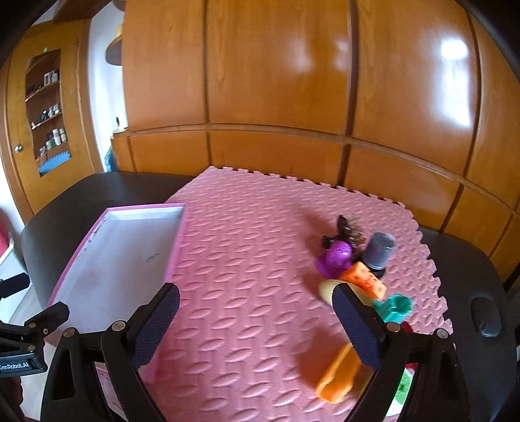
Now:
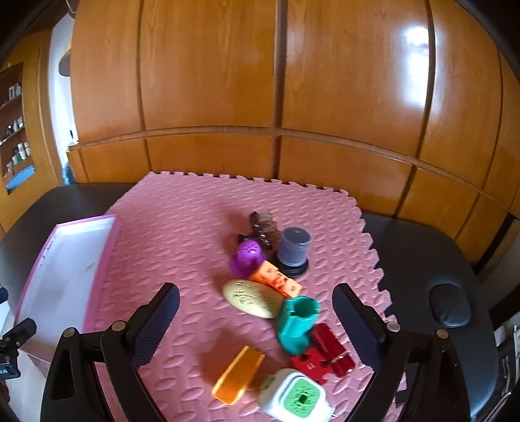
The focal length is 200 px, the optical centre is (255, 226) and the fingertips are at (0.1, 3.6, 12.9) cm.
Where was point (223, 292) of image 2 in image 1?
[319, 292]
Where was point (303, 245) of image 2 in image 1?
[389, 250]
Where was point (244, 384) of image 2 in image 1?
[349, 381]
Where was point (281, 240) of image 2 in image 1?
[368, 243]
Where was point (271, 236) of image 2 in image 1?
[356, 239]
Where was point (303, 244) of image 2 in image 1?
[389, 248]
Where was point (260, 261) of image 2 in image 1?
[350, 262]
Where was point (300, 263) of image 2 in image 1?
[382, 267]
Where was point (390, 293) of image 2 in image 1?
[446, 300]
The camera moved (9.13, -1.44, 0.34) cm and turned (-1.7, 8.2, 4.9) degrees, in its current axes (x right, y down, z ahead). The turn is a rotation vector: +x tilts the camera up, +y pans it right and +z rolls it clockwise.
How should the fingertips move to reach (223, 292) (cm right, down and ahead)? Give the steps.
Match in image 1: (319, 292)
Lens distortion: too large to triangulate
Estimated depth ≈ 23.4 cm
Right of the camera ≈ -3.9 cm
Down from the camera ≈ 8.2 cm
From the fingertips = (right, down, depth) − fingertips = (-3.9, 8.2, 23.4) − (0.1, 3.6, 12.9) = (-4.0, 4.6, 10.5) cm
Between the fingers? no
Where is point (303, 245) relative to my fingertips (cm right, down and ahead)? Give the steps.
Match in image 1: (389, 250)
Lens distortion: too large to triangulate
Estimated depth ≈ 25.0 cm
Right of the camera ≈ 6.1 cm
Down from the camera ≈ 2.5 cm
From the fingertips = (right, down, depth) − fingertips = (6.1, 2.5, 25.0) − (0.1, 3.6, 12.9) = (6.0, -1.1, 12.1) cm
Between the fingers? no
